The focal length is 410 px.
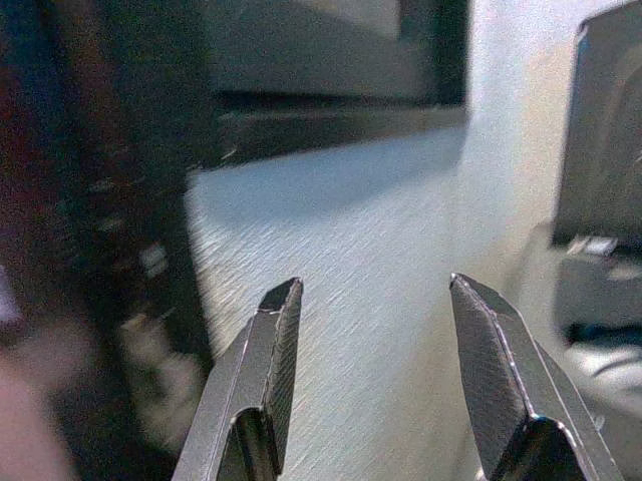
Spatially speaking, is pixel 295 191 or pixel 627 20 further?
pixel 627 20

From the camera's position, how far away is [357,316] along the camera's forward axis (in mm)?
397

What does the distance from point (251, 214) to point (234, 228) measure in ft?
0.054

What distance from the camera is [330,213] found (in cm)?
33.4

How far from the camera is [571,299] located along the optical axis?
1.607 ft

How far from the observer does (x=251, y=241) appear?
246 mm

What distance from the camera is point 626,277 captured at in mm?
471

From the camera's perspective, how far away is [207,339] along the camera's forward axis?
0.686 ft

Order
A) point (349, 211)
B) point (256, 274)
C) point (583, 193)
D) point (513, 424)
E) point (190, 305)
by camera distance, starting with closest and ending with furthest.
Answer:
point (513, 424) < point (190, 305) < point (256, 274) < point (349, 211) < point (583, 193)

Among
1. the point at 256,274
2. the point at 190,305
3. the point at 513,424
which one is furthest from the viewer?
the point at 256,274

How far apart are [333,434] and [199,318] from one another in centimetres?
22.7

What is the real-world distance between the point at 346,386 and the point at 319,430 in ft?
0.170

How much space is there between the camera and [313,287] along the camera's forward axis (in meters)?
0.318

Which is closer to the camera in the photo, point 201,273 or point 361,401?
point 201,273

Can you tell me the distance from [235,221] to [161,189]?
0.056m

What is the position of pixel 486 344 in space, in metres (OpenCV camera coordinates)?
(0.033, 0.021, 0.082)

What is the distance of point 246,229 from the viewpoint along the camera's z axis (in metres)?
0.241

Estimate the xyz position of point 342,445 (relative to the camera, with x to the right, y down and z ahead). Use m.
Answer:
(0.017, 0.197, 0.388)

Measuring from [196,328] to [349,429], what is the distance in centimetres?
25.7

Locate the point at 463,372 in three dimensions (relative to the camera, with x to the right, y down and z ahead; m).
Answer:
(0.032, 0.031, 0.094)

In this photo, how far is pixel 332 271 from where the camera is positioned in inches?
13.53

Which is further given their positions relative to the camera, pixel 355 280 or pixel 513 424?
pixel 355 280

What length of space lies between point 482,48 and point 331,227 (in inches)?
20.50
